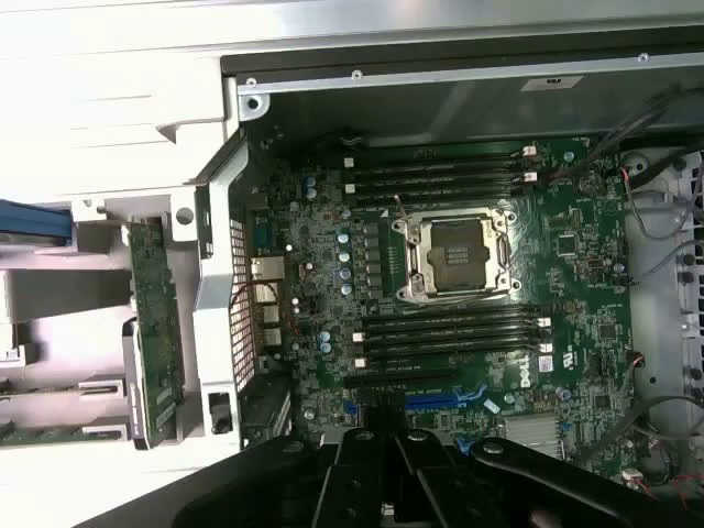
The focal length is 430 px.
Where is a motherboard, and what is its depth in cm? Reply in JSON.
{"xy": [455, 283], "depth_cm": 35.4}
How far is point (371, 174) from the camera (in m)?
0.352
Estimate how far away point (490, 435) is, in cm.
35.8
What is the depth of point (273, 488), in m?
0.091
